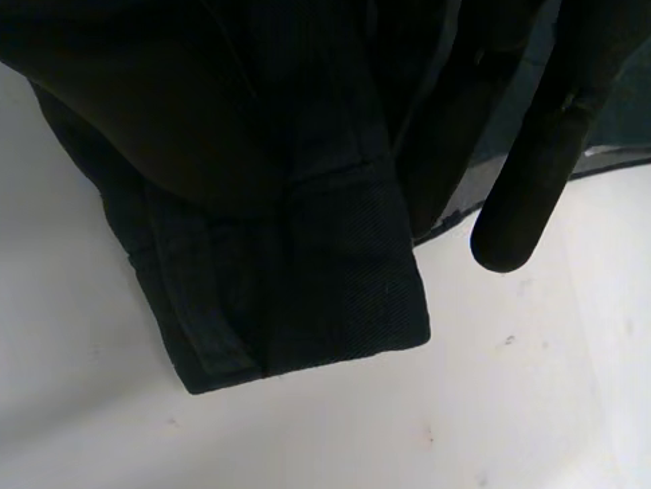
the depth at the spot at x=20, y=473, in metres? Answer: The spot at x=20, y=473 sits about 0.124 m away.
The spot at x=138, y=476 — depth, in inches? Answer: Estimated at 5.4 in.
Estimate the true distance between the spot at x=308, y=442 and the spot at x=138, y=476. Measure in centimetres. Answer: About 5.1 cm, straight-line.
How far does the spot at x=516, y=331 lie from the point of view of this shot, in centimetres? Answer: 21.9 cm from the camera.
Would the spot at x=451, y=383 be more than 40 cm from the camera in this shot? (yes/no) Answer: No.
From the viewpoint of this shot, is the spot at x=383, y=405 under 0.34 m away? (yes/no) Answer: Yes.
